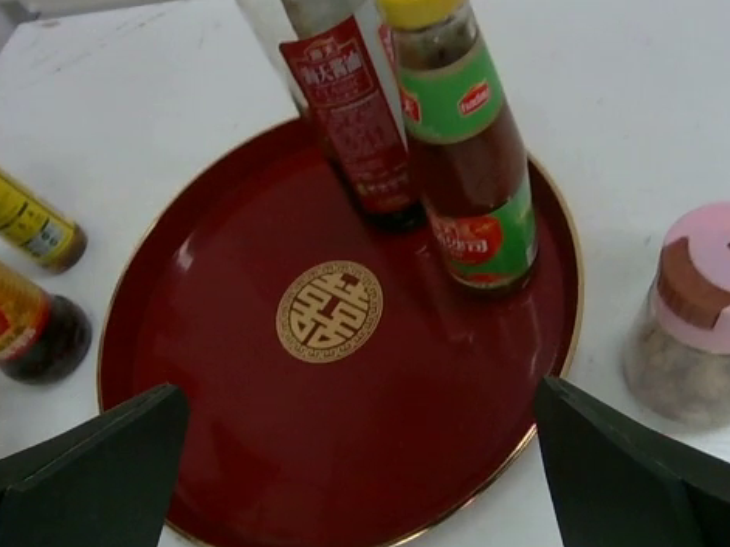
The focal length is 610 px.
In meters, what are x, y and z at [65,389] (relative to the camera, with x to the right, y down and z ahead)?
(-0.207, 0.081, 0.421)

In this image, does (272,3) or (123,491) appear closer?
(123,491)

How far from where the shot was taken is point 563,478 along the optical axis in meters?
0.12

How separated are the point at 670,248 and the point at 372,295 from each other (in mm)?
189

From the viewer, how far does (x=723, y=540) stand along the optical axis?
0.211 ft

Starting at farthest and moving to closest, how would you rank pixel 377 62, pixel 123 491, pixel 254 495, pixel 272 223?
pixel 272 223
pixel 254 495
pixel 377 62
pixel 123 491

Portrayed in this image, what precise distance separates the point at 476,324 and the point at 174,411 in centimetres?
22.7

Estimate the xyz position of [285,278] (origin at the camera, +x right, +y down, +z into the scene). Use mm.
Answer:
(-52, 4, 402)

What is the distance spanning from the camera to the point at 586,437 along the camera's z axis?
108 millimetres

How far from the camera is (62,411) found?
0.41m

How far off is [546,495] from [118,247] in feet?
1.19

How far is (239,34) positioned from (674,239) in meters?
0.47

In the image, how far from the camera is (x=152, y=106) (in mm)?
558

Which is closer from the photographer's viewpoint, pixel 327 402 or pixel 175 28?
pixel 327 402

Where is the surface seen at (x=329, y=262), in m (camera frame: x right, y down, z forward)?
(-0.023, -0.007, 0.397)

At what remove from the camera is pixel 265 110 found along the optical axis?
0.50m

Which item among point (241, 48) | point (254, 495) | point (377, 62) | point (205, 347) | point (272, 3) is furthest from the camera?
point (241, 48)

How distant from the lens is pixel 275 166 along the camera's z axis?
0.46 meters

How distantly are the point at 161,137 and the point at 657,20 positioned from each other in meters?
0.39

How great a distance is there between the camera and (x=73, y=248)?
47.9cm

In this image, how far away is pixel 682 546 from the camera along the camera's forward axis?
73mm

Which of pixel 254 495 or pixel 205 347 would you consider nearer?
pixel 254 495

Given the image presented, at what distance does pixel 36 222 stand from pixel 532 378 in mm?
365
